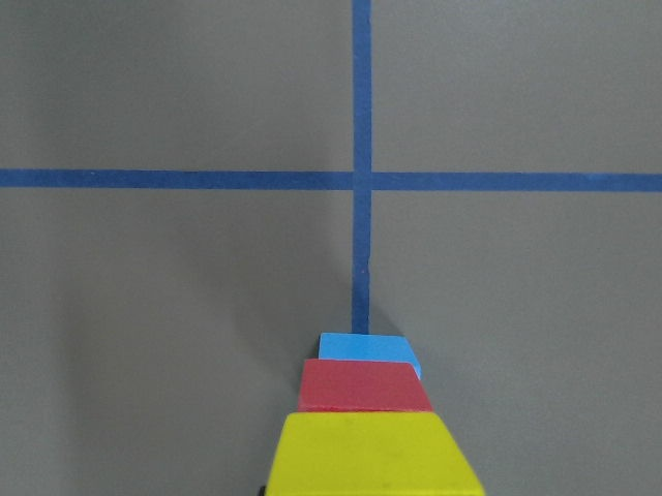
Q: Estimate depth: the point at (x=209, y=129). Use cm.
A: I'd say 25.8 centimetres.
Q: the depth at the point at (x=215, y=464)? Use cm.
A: 28.0 centimetres or so.
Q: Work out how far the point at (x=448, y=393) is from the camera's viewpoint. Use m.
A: Somewhere near 0.274 metres.
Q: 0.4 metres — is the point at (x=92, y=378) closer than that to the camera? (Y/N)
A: Y
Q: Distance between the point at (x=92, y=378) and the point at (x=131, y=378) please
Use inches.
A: Best guess: 0.9 inches.
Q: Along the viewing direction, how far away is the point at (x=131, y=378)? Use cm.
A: Somewhere near 27.5 centimetres.
